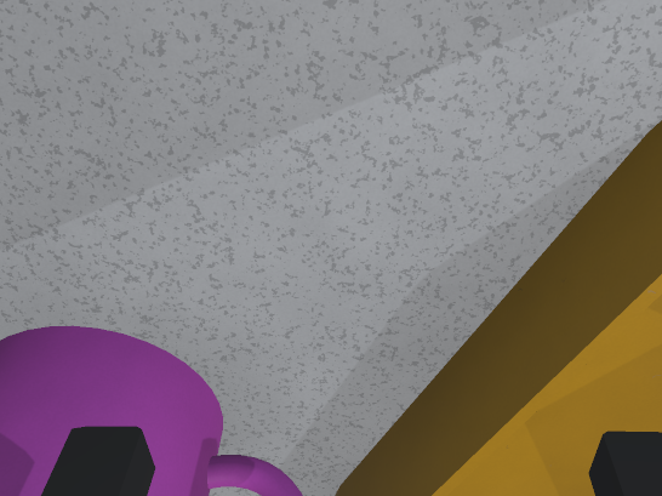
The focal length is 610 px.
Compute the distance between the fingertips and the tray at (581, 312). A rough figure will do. 7 cm
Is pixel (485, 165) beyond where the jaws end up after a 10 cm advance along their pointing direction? No
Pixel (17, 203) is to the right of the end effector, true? No
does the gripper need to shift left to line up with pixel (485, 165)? No
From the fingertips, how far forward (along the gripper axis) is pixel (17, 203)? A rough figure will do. 7 cm
